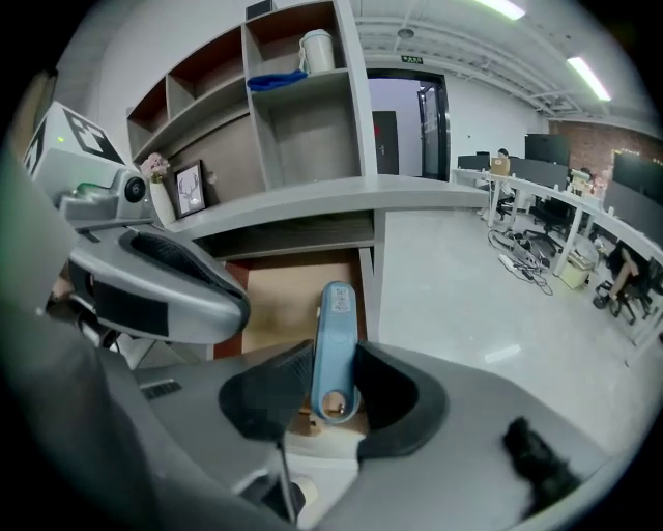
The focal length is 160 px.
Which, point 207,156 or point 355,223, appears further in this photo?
point 207,156

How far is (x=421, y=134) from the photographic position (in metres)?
2.500

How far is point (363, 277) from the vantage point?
15.4 centimetres

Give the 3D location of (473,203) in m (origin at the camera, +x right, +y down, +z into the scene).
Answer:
(0.101, -0.045, 0.087)

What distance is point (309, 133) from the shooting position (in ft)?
1.308

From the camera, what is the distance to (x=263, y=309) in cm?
20.8

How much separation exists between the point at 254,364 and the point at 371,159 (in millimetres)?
546

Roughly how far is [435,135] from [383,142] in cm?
108.3

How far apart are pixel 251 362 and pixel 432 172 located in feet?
12.906

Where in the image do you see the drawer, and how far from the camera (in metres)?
(281,301), 0.209 metres

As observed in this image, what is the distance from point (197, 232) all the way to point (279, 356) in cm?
12.4

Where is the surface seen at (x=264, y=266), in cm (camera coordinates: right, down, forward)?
(-10.9, 0.0, 23.0)

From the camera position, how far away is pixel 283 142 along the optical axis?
414mm

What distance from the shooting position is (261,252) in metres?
0.162

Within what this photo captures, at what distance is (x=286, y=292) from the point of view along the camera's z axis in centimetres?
21.2

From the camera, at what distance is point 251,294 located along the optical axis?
0.219 meters

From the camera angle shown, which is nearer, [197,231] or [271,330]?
[197,231]

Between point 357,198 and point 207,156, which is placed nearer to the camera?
point 357,198
